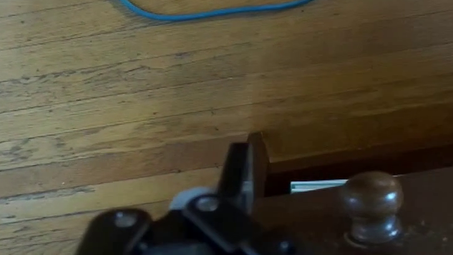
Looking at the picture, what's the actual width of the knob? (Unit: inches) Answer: 0.9 inches.
